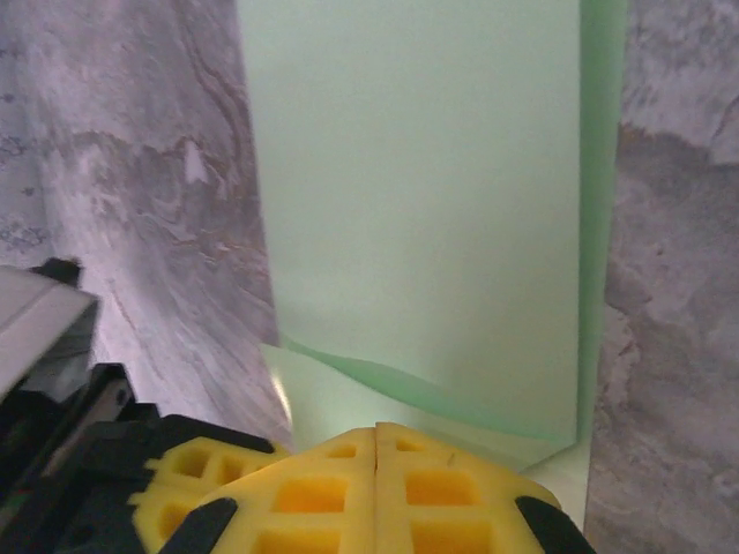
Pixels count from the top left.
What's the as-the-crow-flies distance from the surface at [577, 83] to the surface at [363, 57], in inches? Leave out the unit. 2
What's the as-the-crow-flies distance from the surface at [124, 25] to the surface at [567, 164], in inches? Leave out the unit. 9
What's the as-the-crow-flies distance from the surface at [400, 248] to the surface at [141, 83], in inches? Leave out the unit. 7
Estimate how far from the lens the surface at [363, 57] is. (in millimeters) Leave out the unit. 102
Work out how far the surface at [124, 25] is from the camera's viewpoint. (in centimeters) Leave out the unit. 22
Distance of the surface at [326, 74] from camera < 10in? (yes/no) Yes
